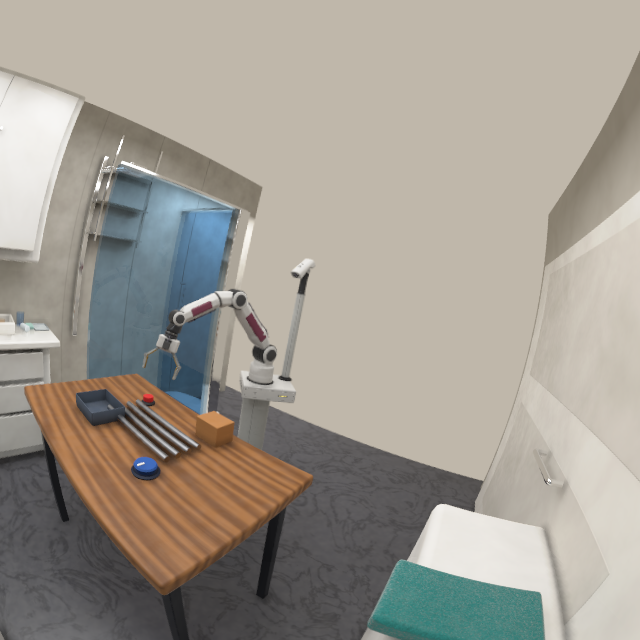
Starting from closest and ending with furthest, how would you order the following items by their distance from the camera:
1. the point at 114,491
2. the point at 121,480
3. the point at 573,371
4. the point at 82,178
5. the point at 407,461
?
the point at 114,491
the point at 121,480
the point at 573,371
the point at 82,178
the point at 407,461

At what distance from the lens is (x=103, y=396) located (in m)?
1.128

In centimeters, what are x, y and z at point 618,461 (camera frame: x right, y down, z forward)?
(80.8, 38.3, 49.6)

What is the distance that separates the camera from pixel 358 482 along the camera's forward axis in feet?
7.648

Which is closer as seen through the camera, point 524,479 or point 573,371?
point 573,371

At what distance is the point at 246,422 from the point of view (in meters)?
1.783

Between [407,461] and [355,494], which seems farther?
[407,461]

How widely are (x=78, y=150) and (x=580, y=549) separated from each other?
3.347m

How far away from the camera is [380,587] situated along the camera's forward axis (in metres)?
1.230

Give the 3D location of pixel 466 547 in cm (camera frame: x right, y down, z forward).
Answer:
(44.9, 69.7, 69.7)

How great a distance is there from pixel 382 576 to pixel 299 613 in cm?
55.3

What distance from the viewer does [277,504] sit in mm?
834

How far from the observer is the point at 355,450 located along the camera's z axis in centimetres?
290.6

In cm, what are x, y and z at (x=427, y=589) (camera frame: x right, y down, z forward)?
(24.5, 61.5, 48.8)

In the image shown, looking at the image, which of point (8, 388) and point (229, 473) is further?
point (8, 388)

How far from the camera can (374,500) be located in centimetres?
209.8

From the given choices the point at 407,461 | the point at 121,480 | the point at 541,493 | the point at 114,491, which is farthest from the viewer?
the point at 407,461

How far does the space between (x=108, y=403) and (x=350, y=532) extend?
5.359 feet

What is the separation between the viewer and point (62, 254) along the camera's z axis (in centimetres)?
171.5

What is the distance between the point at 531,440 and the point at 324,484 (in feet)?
5.159

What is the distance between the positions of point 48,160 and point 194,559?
208.9 cm

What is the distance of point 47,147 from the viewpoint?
3.663ft

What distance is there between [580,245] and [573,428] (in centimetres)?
93.1
